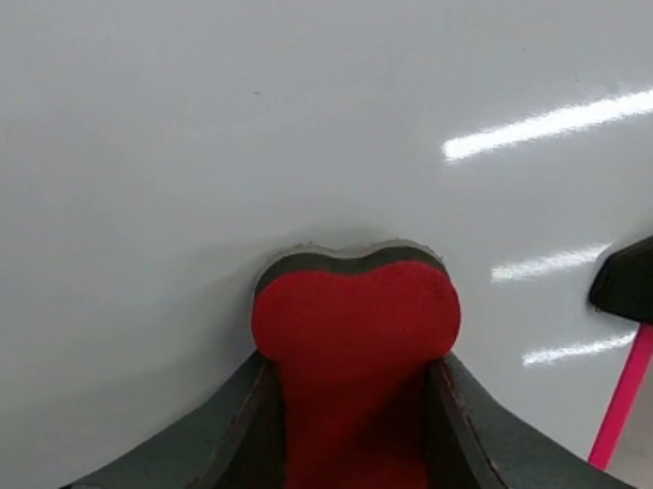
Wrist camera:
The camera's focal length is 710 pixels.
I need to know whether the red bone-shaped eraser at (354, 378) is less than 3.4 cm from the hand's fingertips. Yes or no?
yes

